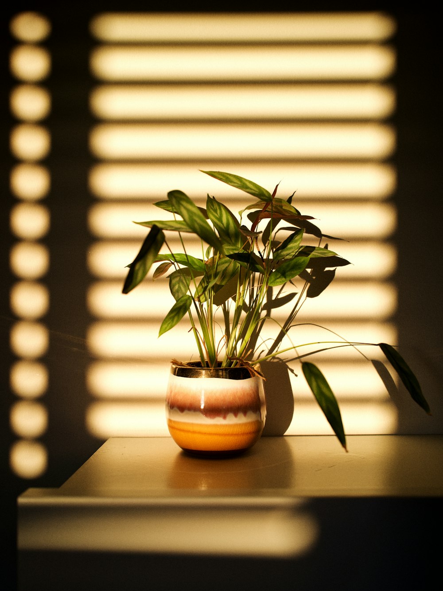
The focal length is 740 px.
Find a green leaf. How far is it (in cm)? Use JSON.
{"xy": [325, 399], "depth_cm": 86.3}
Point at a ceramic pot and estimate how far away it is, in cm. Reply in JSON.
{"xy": [214, 409], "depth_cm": 97.3}
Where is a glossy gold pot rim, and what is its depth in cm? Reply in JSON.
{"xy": [212, 372], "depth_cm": 98.8}
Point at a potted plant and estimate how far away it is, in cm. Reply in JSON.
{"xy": [241, 310], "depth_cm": 106.1}
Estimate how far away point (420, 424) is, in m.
1.161
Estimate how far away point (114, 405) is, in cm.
116.6
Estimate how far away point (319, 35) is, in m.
1.166
